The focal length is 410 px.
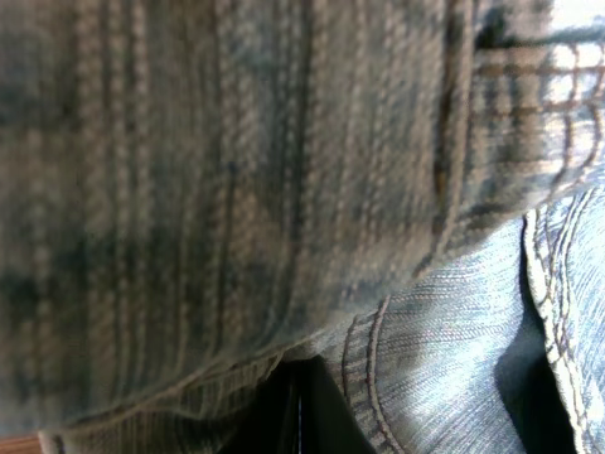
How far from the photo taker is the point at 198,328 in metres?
0.064

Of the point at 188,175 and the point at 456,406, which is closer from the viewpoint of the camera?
the point at 188,175

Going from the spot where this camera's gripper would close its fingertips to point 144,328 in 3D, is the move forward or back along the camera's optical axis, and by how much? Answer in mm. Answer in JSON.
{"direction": "back", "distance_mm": 36}

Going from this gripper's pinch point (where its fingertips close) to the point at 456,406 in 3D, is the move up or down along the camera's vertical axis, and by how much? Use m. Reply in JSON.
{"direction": "down", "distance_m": 0.020}

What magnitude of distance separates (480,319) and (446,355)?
0.047 ft

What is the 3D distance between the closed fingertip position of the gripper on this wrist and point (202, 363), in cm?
3.5

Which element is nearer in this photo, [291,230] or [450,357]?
[291,230]

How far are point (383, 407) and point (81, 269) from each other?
0.281 ft

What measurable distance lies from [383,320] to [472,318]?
1.22 inches

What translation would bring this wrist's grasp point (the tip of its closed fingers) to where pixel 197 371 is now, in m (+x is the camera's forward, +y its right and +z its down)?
(-0.028, -0.016, -0.010)

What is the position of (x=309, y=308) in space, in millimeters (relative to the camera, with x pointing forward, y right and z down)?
(72, 1, 14)

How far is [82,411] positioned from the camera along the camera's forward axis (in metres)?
0.060

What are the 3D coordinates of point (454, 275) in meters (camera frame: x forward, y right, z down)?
(0.106, 0.039, 0.013)

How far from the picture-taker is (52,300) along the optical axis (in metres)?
0.052

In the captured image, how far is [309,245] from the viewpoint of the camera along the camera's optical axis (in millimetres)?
66

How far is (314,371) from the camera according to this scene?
0.264ft

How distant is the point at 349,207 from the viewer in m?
0.066

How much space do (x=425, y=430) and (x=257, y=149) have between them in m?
0.100

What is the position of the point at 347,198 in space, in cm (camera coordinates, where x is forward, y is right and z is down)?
(6.5, 0.7, -0.5)

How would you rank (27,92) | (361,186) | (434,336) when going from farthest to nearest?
(434,336) → (361,186) → (27,92)

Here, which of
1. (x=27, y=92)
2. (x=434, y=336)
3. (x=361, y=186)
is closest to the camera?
(x=27, y=92)

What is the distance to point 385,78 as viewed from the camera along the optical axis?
6.1cm

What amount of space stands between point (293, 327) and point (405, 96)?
0.141 ft

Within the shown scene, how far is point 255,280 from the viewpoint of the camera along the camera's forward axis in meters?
0.064

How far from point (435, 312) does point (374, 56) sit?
0.235 ft

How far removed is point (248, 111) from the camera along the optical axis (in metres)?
0.055

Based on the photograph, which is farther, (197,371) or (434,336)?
(434,336)
